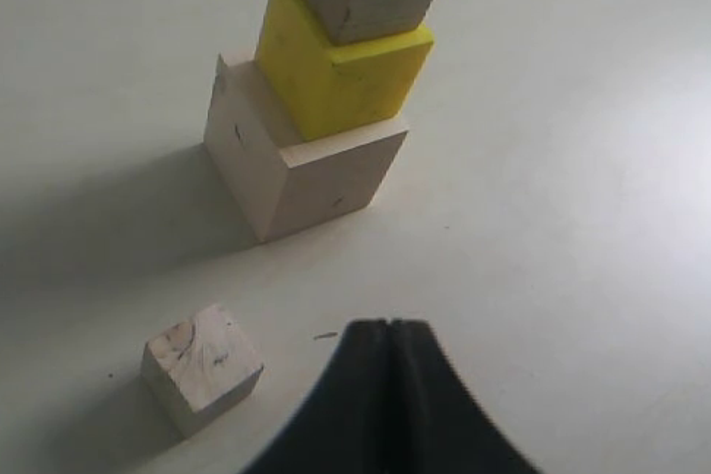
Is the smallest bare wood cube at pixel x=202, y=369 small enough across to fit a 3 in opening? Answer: yep
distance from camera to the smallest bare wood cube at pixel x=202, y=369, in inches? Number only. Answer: 12.9
